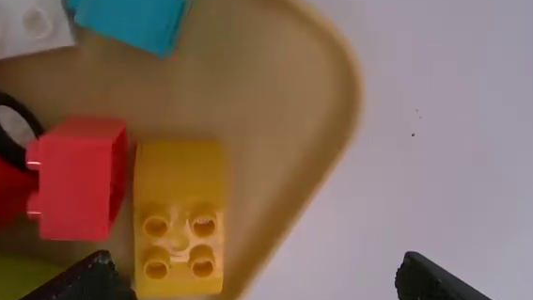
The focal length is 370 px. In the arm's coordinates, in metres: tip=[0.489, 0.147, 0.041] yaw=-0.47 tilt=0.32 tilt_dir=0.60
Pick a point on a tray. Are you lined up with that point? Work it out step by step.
Tray: at (261, 79)
Going straight down, the gripper lands at: (233, 199)
Error right in the picture ~ 0.012 m
Error up in the picture ~ 0.049 m
Picture right, in the arm's axes = (cos(yaw), sin(yaw)) = (cos(-0.47), sin(-0.47)) = (0.892, -0.453)
Picture up, in the arm's axes = (-sin(yaw), cos(yaw)) = (0.453, 0.892)
Move = error right * picture right + error up * picture up = 0.012 * (0.892, -0.453) + 0.049 * (0.453, 0.892) = (0.033, 0.038) m
Target = tip + move = (0.489, 0.147) + (0.033, 0.038) = (0.522, 0.185) m
Length of the move = sqrt(0.033**2 + 0.038**2) = 0.050 m
Lined up (within 0.02 m)? 0.050 >= 0.02, so no
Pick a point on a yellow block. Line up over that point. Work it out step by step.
Yellow block: at (178, 174)
Going straight down, the gripper lands at: (233, 199)
Error right in the picture ~ -0.021 m
Error up in the picture ~ 0.016 m
Picture right, in the arm's axes = (cos(yaw), sin(yaw)) = (cos(-0.47), sin(-0.47)) = (0.892, -0.453)
Picture up, in the arm's axes = (-sin(yaw), cos(yaw)) = (0.453, 0.892)
Move = error right * picture right + error up * picture up = -0.021 * (0.892, -0.453) + 0.016 * (0.453, 0.892) = (-0.011, 0.024) m
Target = tip + move = (0.489, 0.147) + (-0.011, 0.024) = (0.478, 0.171) m
Length of the move = sqrt((-0.011)**2 + 0.024**2) = 0.026 m
Lined up before moving (within 0.02 m)? 0.026 >= 0.02, so no
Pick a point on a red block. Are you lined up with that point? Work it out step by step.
Red block: at (80, 159)
Going straight down, the gripper lands at: (233, 199)
Error right in the picture ~ -0.047 m
Error up in the picture ~ 0.027 m
Picture right, in the arm's axes = (cos(yaw), sin(yaw)) = (cos(-0.47), sin(-0.47)) = (0.892, -0.453)
Picture up, in the arm's axes = (-sin(yaw), cos(yaw)) = (0.453, 0.892)
Move = error right * picture right + error up * picture up = -0.047 * (0.892, -0.453) + 0.027 * (0.453, 0.892) = (-0.030, 0.045) m
Target = tip + move = (0.489, 0.147) + (-0.030, 0.045) = (0.459, 0.192) m
Length of the move = sqrt((-0.030)**2 + 0.045**2) = 0.054 m
Lined up (within 0.02 m)? 0.054 >= 0.02, so no
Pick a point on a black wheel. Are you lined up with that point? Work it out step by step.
Black wheel: at (7, 126)
Going straight down, the gripper lands at: (233, 199)
Error right in the picture ~ -0.070 m
Error up in the picture ~ 0.036 m
Picture right, in the arm's axes = (cos(yaw), sin(yaw)) = (cos(-0.47), sin(-0.47)) = (0.892, -0.453)
Picture up, in the arm's axes = (-sin(yaw), cos(yaw)) = (0.453, 0.892)
Move = error right * picture right + error up * picture up = -0.070 * (0.892, -0.453) + 0.036 * (0.453, 0.892) = (-0.046, 0.064) m
Target = tip + move = (0.489, 0.147) + (-0.046, 0.064) = (0.443, 0.211) m
Length of the move = sqrt((-0.046)**2 + 0.064**2) = 0.079 m
Lined up (within 0.02 m)? 0.079 >= 0.02, so no
